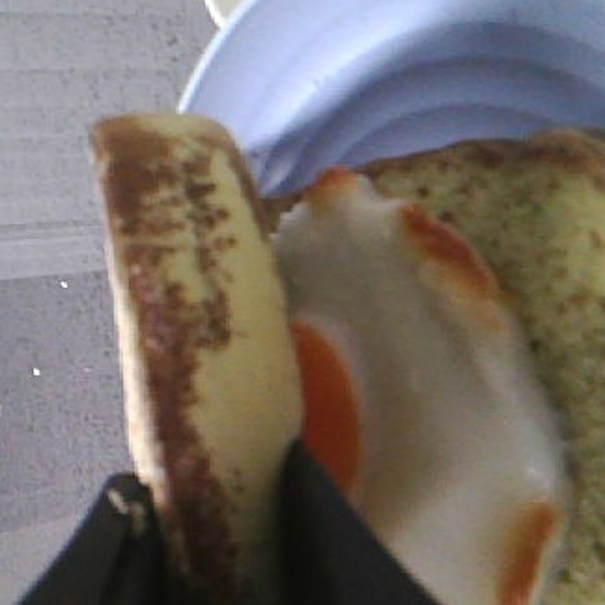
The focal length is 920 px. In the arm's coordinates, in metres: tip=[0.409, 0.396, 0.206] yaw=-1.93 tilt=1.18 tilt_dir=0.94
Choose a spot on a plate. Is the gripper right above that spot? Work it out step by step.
Plate: at (415, 32)
Spot straight below the gripper: (402, 506)
Gap right in the image ≈ -0.053 m
Gap up in the image ≈ 0.074 m
Image right, in the arm's axes = (cos(yaw), sin(yaw)) = (cos(-1.93), sin(-1.93)) = (-0.352, -0.936)
Image up, in the arm's axes = (-sin(yaw), cos(yaw)) = (0.936, -0.352)
Move = gap right × image right + gap up × image up = -0.053 × (-0.352, -0.936) + 0.074 × (0.936, -0.352) = (0.088, 0.024) m
Target = tip + move = (0.409, 0.396) + (0.088, 0.024) = (0.497, 0.420) m
Length of the move = √(0.088² + 0.024²) = 0.091 m
Lined up (within 0.02 m)? 0.091 ≥ 0.02, so no
